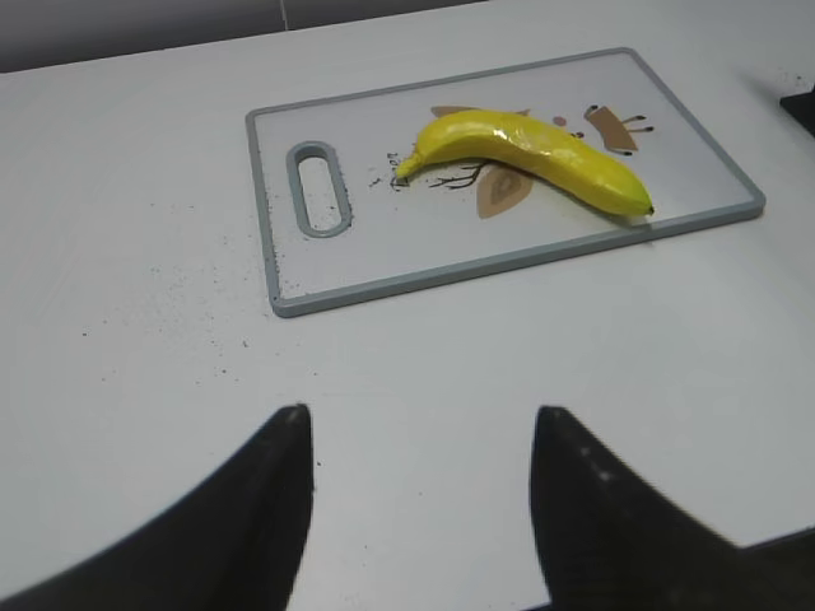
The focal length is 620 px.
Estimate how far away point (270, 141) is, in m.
0.506
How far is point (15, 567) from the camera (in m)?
0.311
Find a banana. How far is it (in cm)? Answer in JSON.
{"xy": [518, 140], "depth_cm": 44.9}
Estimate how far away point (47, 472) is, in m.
0.342
